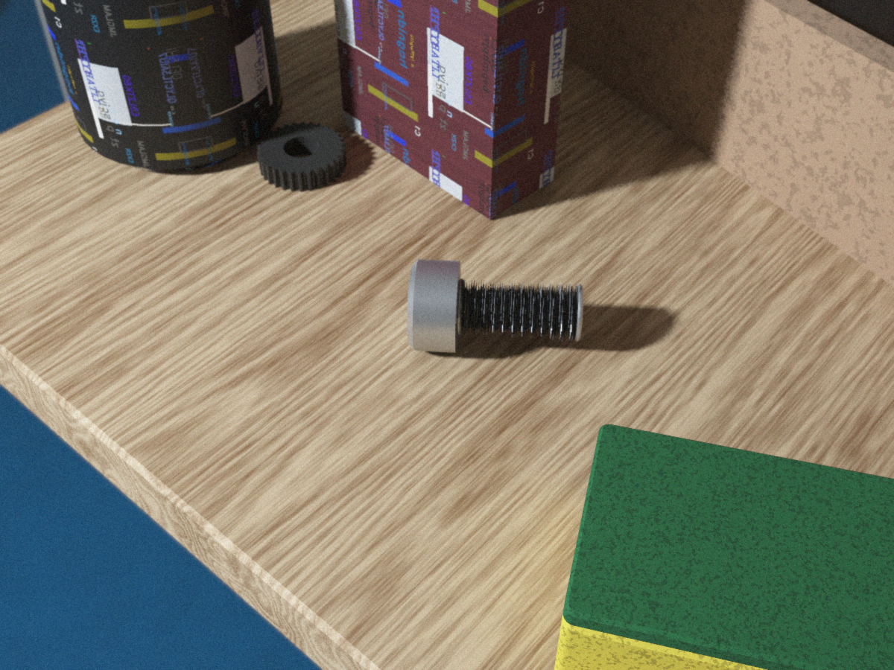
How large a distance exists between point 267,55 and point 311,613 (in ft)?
0.767

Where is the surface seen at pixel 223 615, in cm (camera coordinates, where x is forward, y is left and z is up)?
(130.9, 27.5, -34.5)

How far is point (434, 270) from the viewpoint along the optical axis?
1.143 feet

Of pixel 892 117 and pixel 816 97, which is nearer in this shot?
pixel 892 117

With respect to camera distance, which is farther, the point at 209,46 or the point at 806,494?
the point at 209,46

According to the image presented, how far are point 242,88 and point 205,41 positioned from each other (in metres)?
0.029

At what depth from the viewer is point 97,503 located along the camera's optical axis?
1425 millimetres

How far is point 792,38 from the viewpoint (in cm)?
38.0

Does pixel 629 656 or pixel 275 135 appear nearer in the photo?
pixel 629 656

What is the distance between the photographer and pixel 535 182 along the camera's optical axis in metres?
0.422

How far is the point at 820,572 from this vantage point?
0.262 metres

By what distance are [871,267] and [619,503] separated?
0.579 feet

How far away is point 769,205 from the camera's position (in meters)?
0.421

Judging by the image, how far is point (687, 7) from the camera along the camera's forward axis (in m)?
0.417

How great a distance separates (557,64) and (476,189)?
56mm

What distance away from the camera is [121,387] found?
1.162 ft

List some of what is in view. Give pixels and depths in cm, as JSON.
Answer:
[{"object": "gear", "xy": [302, 169], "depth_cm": 42.2}]

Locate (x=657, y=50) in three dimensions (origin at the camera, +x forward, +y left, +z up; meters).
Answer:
(0.442, -0.087, 0.118)
